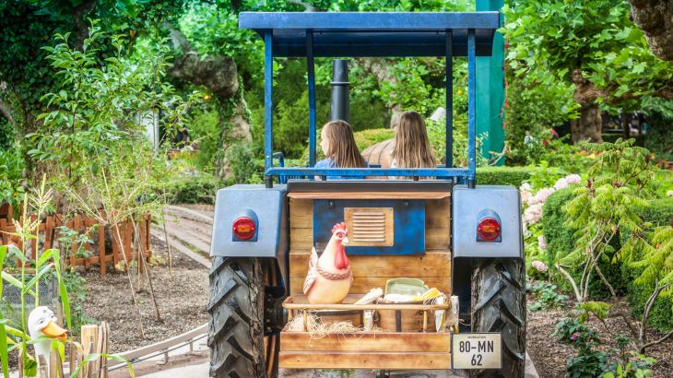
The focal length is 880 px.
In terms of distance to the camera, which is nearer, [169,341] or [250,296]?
[250,296]

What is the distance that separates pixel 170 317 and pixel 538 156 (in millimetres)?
9460

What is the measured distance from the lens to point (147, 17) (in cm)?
1181

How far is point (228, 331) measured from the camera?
15.4 feet

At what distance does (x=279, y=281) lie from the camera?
199 inches

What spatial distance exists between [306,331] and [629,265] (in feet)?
8.26

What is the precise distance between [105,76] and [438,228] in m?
4.04

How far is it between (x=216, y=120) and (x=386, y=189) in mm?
20240

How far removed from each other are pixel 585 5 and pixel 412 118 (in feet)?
7.83

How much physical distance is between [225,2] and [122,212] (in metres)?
10.4

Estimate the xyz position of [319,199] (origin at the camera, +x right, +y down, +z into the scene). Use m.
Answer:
(-0.10, 0.06, 5.01)

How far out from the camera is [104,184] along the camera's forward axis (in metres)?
8.39

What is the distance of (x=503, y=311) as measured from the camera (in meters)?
4.58

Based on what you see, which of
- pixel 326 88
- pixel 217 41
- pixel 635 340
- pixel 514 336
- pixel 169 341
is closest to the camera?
pixel 514 336

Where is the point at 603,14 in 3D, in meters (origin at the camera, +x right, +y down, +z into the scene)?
(2.27, -1.49, 7.54)

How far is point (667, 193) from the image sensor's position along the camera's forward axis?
8.79 m

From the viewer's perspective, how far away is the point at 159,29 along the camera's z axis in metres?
13.3

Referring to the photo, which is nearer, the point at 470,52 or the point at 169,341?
the point at 470,52

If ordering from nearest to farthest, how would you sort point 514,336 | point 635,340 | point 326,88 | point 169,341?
point 514,336 < point 635,340 < point 169,341 < point 326,88

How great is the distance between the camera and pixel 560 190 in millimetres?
9492

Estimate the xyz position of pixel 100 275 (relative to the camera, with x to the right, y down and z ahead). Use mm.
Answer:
(-2809, 1028, 10547)

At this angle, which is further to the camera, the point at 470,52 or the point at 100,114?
the point at 100,114

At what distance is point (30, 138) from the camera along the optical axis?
26.7ft
